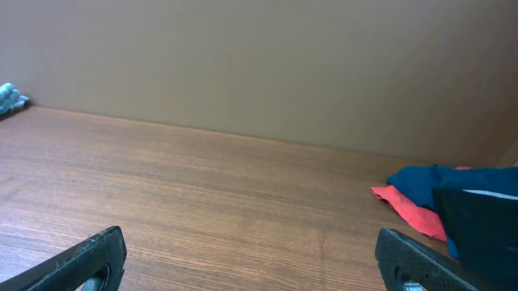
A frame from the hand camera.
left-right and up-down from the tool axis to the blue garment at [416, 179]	Right: 271mm; down: 168mm.
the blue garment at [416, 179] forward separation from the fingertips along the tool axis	312mm.
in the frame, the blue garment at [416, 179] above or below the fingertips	Above.
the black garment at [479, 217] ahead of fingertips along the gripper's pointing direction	206mm.
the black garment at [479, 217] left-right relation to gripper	Right.
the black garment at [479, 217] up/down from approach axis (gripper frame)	Down: 161mm.
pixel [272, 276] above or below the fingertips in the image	Below.
